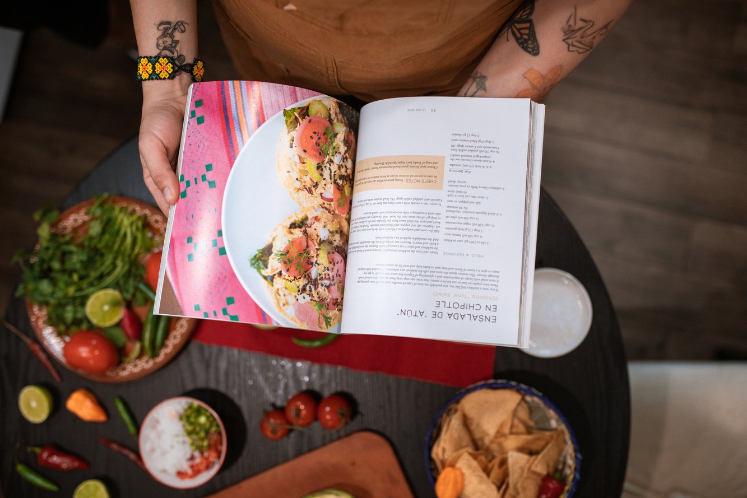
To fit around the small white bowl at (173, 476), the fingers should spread 0.12 metres.
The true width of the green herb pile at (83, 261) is 0.20 metres.
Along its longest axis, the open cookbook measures 0.37 metres.
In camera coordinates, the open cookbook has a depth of 0.63 metres.
